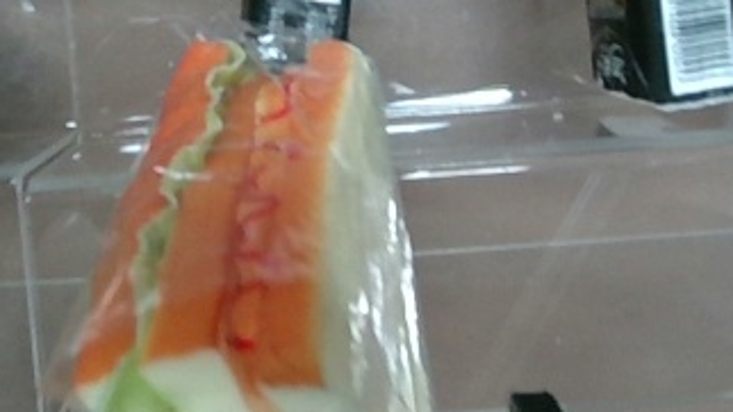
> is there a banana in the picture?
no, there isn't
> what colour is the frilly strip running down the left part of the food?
light green
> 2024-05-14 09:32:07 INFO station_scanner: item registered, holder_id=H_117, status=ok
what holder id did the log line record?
the holder id in the log is H_117.
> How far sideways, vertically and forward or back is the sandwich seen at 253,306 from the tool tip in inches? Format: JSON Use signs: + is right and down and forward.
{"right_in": 0.0, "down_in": -0.8, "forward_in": -0.3}
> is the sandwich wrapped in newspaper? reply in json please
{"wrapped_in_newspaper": false, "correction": "it's in clear plastic wrap"}
